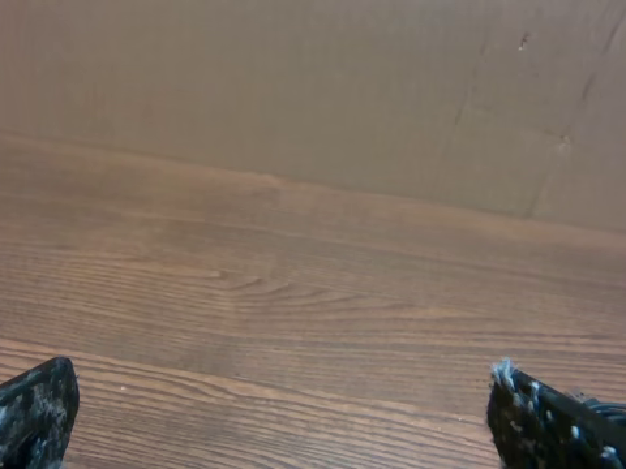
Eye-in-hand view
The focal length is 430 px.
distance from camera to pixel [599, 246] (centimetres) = 57.5
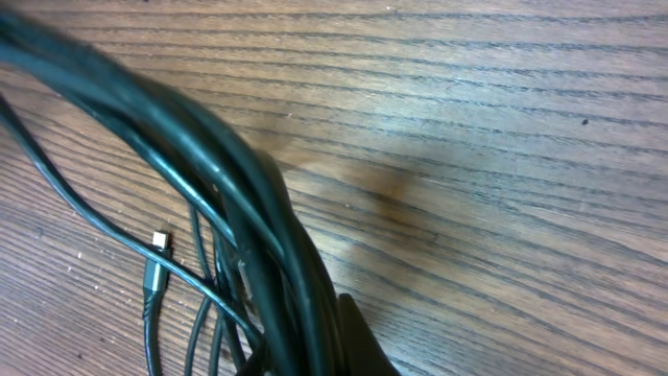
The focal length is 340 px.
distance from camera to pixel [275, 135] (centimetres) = 15.0
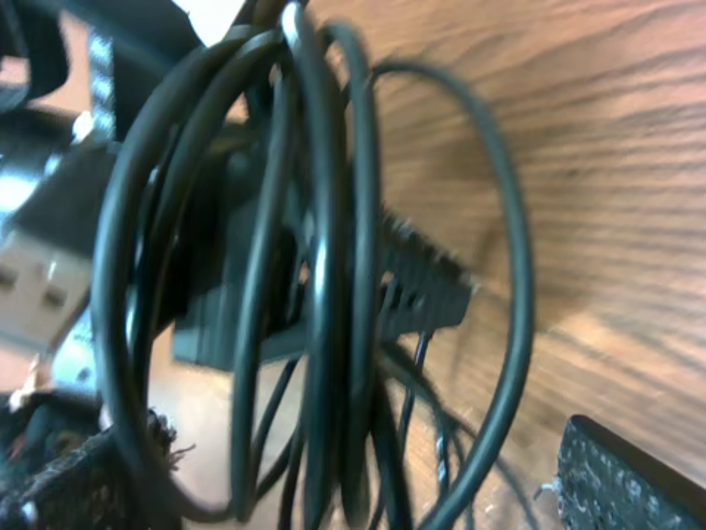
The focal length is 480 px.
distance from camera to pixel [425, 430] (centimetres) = 23.8
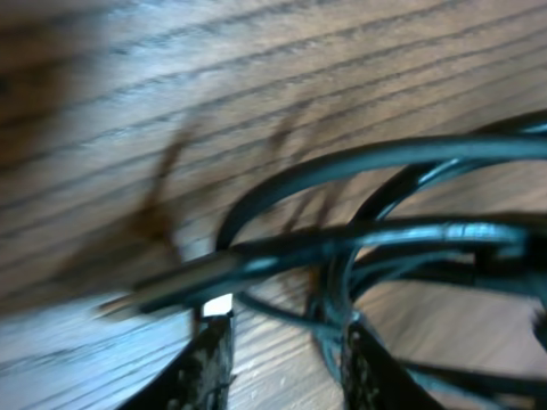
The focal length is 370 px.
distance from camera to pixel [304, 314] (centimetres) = 13.4
